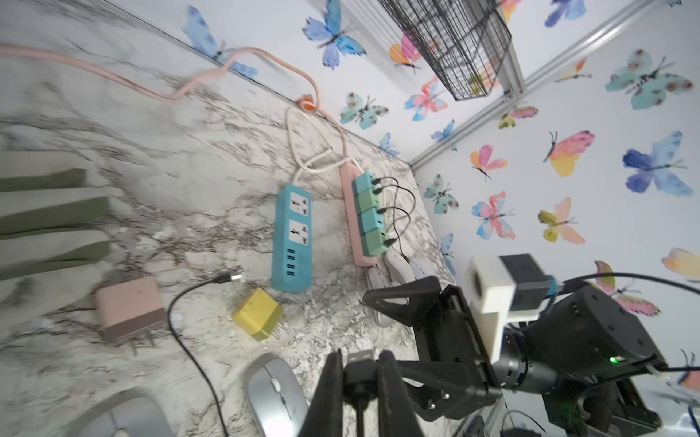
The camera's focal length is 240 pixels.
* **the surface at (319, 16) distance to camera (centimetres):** 44.5
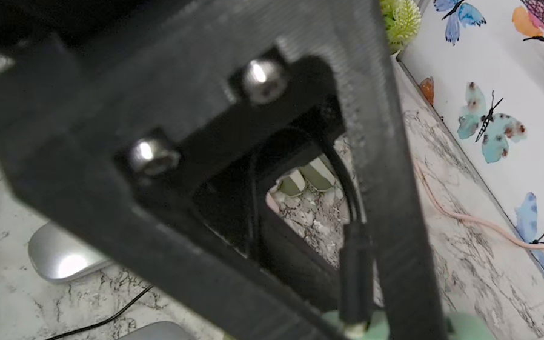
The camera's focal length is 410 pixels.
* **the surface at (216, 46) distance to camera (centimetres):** 6.5
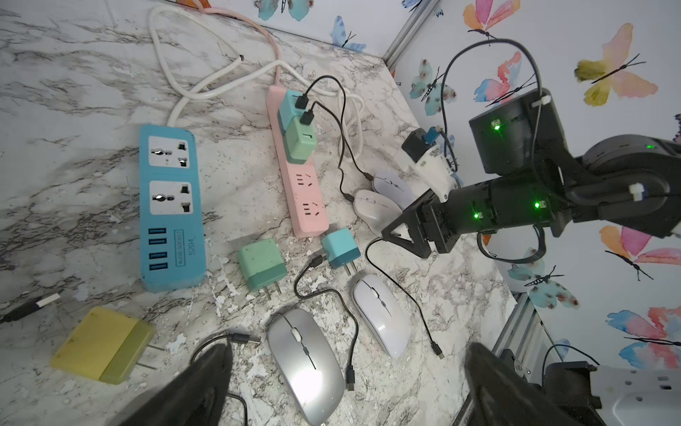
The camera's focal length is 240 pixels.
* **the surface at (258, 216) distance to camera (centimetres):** 30.7
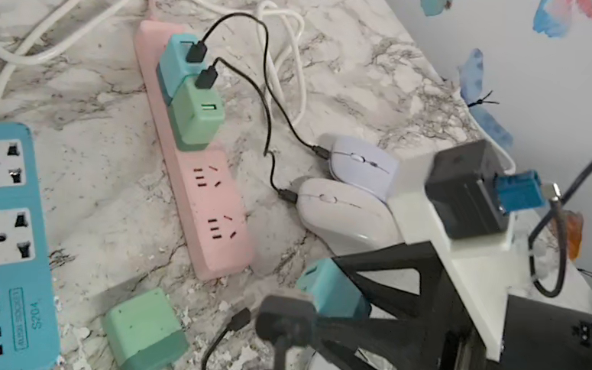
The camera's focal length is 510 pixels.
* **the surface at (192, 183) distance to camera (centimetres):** 40.9
